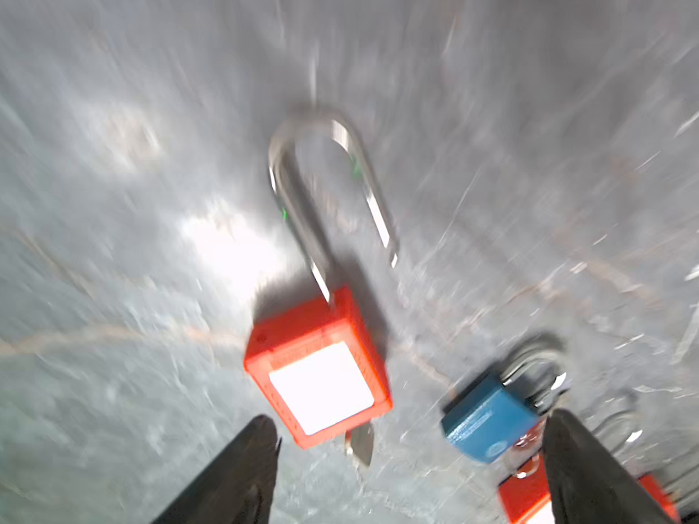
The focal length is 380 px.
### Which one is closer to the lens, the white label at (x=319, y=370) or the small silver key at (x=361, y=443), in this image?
the white label

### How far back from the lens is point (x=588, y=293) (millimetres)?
161 millimetres

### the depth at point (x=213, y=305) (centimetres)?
14.8 centimetres

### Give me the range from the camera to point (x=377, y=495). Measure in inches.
8.3 inches

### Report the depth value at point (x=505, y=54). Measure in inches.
4.4 inches

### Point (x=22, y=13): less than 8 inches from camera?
yes

